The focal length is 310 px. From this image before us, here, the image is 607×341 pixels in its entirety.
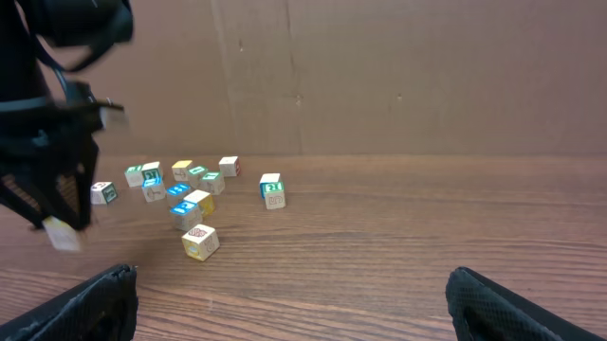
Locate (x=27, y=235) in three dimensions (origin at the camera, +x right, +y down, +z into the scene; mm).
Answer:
(-426, 103, 473)

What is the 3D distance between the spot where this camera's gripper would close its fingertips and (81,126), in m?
0.252

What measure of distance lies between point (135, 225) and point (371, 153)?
0.443 metres

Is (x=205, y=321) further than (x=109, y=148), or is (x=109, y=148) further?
(x=109, y=148)

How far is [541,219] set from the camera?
391mm

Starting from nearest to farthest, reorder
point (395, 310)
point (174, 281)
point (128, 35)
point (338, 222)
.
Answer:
point (128, 35) < point (395, 310) < point (174, 281) < point (338, 222)

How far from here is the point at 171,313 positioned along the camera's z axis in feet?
1.036

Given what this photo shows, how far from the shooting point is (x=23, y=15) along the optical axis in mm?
228

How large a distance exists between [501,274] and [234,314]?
0.911 ft

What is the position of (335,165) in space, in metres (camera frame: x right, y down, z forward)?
(0.066, -0.008, 0.593)

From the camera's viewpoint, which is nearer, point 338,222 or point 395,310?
point 395,310

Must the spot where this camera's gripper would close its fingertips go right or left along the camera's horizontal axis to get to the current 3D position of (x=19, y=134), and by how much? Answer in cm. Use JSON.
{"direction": "left", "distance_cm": 20.8}

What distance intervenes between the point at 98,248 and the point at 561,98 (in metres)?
0.754

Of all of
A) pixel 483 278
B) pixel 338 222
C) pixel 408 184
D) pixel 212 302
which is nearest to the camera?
pixel 483 278

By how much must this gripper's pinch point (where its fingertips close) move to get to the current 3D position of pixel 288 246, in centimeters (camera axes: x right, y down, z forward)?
(-1.5, 6.4, 29.7)

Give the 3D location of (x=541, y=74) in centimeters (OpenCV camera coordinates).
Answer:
(39.2, -15.5, 49.6)

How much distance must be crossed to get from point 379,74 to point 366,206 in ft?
0.820

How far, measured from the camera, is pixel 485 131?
55.7 centimetres

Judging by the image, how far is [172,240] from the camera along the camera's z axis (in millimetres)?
428

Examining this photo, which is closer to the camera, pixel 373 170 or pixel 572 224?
pixel 572 224

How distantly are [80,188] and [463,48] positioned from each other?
1.859ft

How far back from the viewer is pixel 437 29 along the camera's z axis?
19.78 inches

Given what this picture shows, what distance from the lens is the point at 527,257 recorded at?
33.6cm

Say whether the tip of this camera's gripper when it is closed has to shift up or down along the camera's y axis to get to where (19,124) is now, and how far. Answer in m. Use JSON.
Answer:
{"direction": "up", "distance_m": 0.068}

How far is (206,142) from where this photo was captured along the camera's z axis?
70.6 cm

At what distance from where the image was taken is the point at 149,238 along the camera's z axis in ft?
1.436

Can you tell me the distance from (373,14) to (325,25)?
0.082 metres
